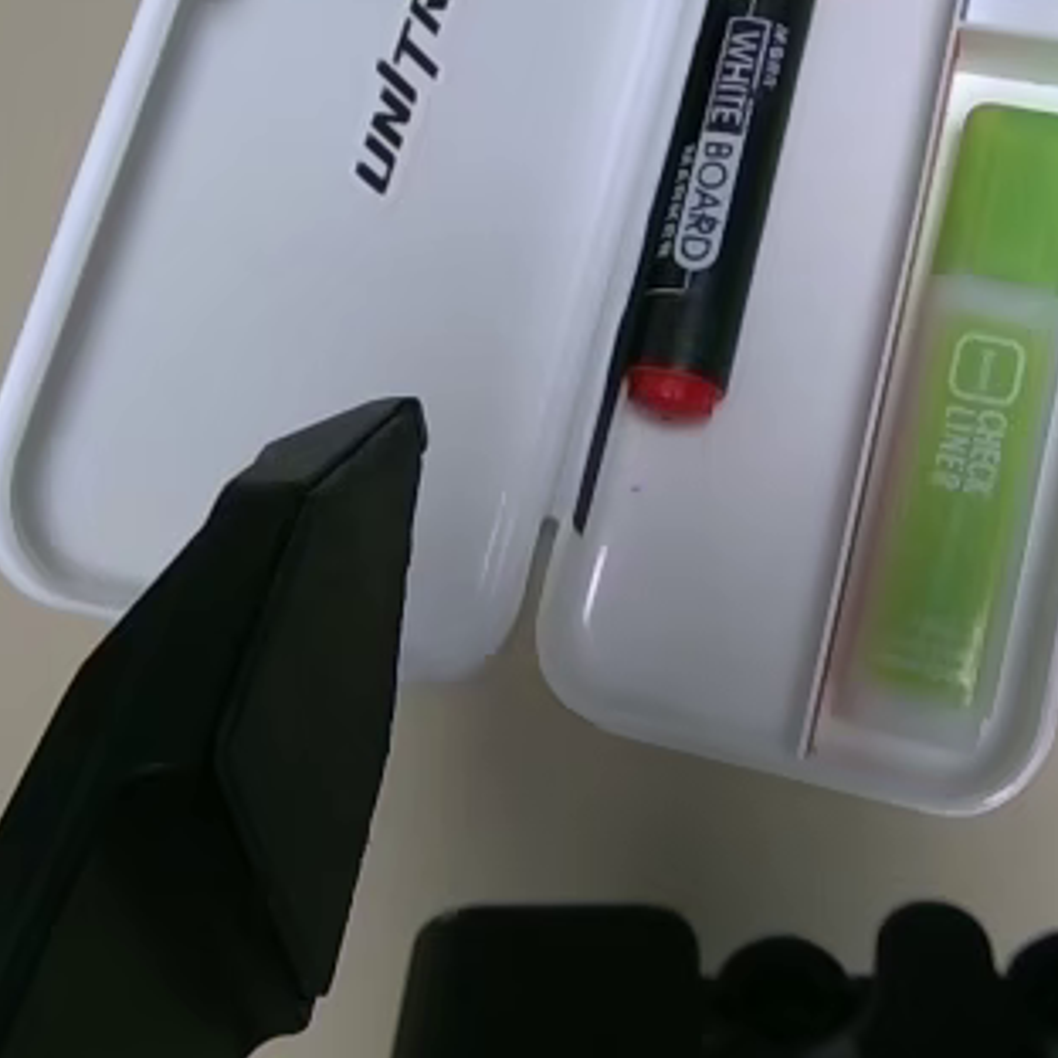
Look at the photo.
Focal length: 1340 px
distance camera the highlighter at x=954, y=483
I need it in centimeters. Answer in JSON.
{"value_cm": 22.1}
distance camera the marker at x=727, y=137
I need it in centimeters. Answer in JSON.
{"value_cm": 24.0}
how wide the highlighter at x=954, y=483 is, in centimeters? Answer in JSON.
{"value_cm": 2.5}
